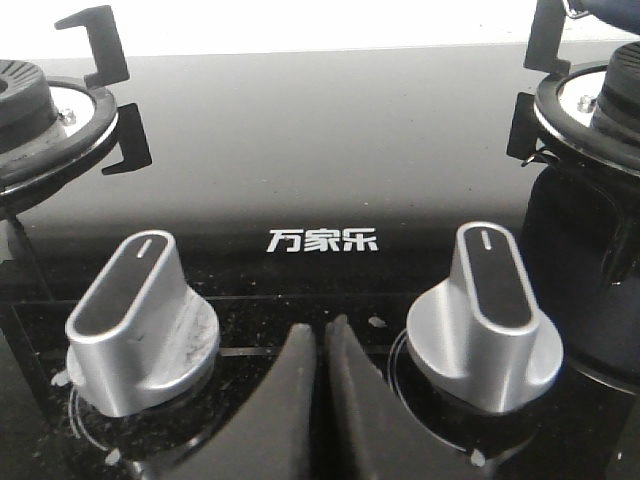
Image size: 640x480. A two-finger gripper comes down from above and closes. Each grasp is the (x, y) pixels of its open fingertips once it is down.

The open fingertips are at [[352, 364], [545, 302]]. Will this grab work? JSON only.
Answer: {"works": true}

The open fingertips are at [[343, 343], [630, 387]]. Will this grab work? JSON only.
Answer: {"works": true}

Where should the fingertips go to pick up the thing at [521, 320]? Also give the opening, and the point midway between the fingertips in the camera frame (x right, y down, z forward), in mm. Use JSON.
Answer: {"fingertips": [[372, 323], [600, 385]], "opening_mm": 66, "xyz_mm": [47, 40, 149]}

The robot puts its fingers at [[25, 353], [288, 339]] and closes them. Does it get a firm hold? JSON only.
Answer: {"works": true}

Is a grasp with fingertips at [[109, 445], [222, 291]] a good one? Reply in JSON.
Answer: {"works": true}

